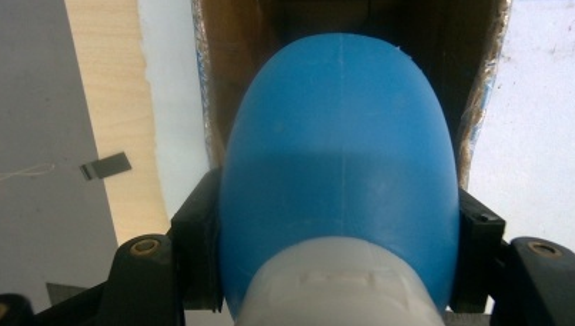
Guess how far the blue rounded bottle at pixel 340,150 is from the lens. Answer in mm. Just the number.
69
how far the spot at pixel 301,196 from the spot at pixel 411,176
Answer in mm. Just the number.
25
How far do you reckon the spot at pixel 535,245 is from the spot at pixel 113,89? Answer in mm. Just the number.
354
